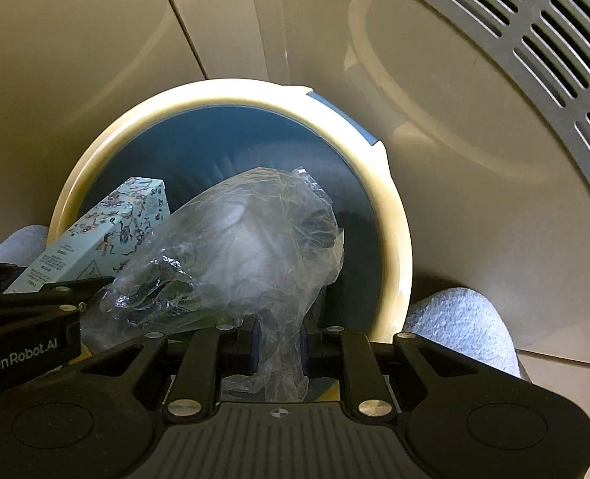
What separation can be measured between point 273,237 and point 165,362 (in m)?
0.070

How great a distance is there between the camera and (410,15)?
10.1cm

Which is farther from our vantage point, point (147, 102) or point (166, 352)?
point (147, 102)

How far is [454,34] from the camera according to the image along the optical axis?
0.302 feet

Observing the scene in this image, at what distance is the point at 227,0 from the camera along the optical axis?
16.4cm

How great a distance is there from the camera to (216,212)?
0.139m

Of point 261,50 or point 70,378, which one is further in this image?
point 261,50

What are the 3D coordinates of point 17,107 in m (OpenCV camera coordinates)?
(-0.158, -0.076, 0.122)

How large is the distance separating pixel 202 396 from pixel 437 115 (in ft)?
0.490

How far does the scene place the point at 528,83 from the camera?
79 mm

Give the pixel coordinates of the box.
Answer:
(111,229)

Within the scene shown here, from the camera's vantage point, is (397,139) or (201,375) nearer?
(201,375)

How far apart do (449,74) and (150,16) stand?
0.531 ft

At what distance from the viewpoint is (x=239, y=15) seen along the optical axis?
0.184 meters

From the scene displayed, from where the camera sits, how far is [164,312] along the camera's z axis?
0.123 m

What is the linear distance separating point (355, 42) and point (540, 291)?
0.562ft

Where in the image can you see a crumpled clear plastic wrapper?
(241,244)

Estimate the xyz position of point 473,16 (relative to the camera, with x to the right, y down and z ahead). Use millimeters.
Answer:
(62, -76, 78)

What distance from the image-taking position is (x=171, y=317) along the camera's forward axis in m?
0.122
